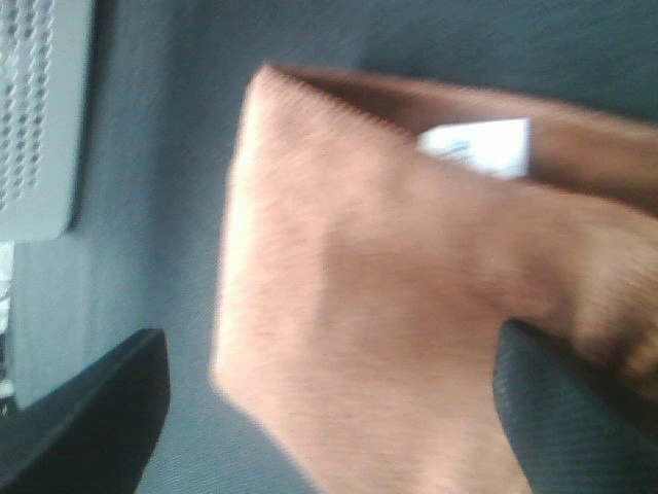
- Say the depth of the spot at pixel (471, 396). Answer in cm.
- Looks like 12.8 cm.
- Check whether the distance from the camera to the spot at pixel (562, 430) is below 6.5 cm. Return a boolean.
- False
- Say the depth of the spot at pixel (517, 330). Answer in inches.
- Roughly 4.3 in.
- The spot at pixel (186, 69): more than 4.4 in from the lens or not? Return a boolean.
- True
